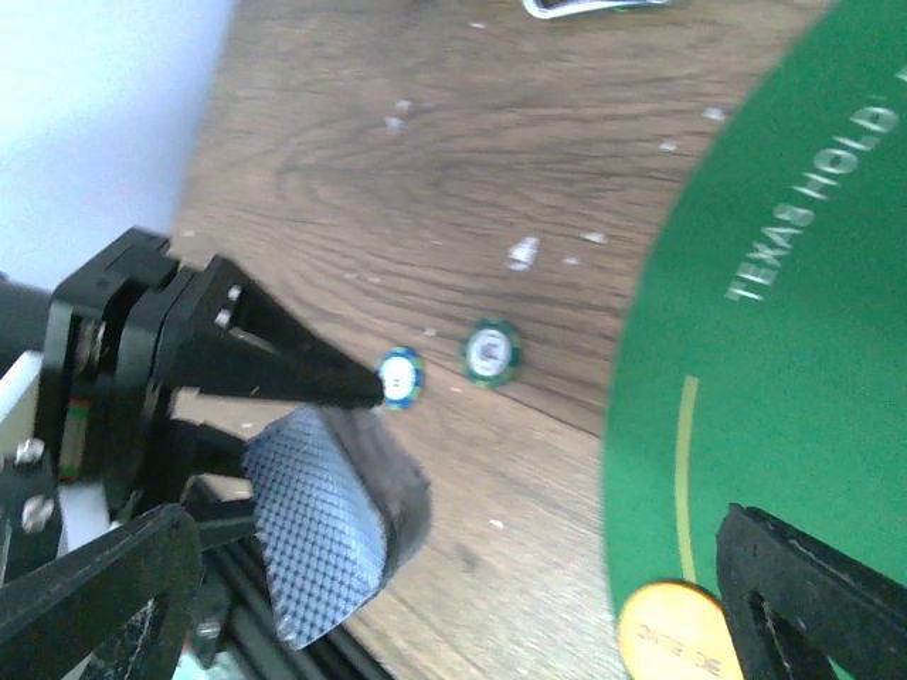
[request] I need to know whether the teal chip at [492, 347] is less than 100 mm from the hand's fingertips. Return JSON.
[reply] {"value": false}
